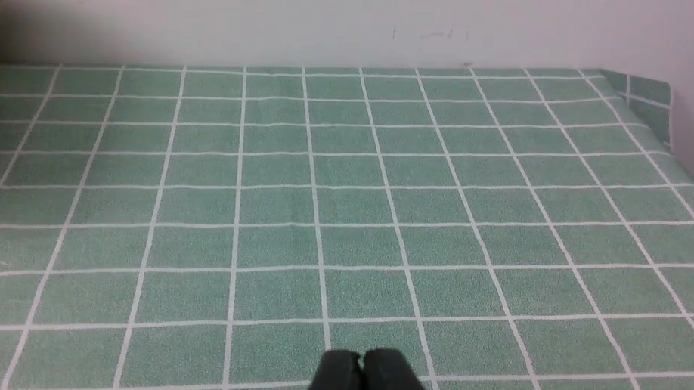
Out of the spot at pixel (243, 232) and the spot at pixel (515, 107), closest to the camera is the spot at pixel (243, 232).
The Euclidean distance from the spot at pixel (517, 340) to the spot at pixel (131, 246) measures 21.4 cm.
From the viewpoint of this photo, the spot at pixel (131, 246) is 38.2 cm away.
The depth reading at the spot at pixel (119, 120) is 49.3 cm.
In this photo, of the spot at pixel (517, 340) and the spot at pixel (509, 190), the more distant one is the spot at pixel (509, 190).
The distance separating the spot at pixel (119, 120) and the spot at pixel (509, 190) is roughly 27.7 cm.
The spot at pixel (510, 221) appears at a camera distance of 42.7 cm.
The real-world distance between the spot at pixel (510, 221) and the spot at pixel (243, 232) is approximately 16.5 cm.
